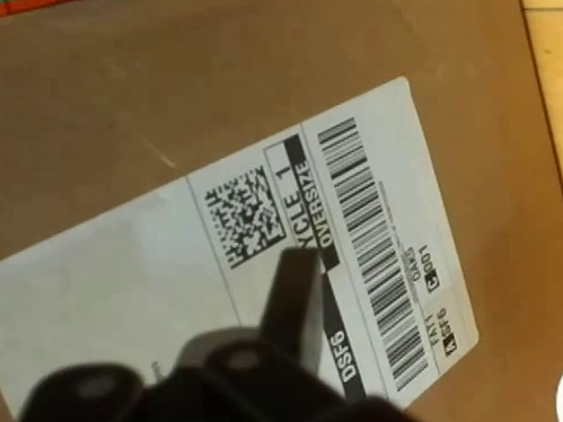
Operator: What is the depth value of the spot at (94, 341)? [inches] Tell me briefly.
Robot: 9 inches from the camera.
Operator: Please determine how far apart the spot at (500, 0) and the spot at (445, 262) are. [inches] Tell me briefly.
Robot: My estimate is 4 inches.
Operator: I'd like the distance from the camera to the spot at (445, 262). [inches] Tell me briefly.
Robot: Depth: 12 inches.
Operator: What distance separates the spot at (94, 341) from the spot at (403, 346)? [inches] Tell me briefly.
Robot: Roughly 5 inches.
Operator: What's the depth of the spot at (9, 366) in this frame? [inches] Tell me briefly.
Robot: Somewhere near 9 inches.
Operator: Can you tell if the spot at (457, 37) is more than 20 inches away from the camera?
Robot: Nope.
